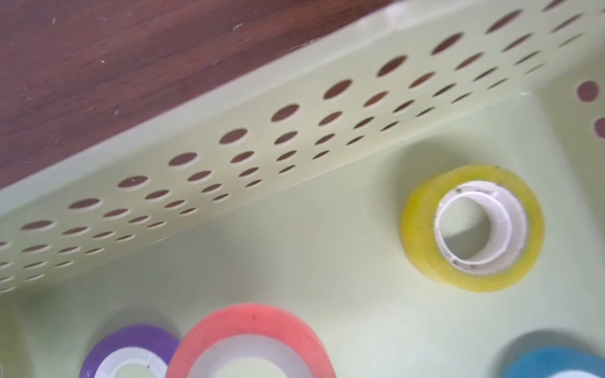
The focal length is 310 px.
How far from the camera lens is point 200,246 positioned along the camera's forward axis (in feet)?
0.471

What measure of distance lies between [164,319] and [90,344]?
0.038 m

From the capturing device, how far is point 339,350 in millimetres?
144

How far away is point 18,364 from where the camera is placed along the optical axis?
0.120m

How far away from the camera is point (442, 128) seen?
0.520 feet

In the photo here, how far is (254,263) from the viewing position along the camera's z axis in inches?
5.70

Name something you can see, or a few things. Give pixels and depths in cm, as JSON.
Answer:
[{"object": "yellow roll", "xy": [428, 244], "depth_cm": 13.9}, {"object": "orange-red roll", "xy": [242, 320], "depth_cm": 7.8}, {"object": "purple roll", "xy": [129, 339], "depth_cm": 13.0}]

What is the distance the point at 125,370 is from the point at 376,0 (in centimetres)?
21.1

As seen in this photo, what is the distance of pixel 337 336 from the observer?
144mm

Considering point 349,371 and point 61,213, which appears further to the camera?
point 349,371

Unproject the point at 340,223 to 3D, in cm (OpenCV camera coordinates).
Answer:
(1.7, 1.6, 15.1)

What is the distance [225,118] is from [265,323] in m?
0.051

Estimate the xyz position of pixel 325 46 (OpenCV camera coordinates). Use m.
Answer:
(0.005, -0.031, 0.076)

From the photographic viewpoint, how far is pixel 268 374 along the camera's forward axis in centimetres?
13.9

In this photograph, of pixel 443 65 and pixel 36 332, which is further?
pixel 36 332

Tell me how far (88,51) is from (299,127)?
0.471 ft

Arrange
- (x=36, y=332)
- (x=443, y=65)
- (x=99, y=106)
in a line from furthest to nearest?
(x=99, y=106), (x=36, y=332), (x=443, y=65)

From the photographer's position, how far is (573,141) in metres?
0.161
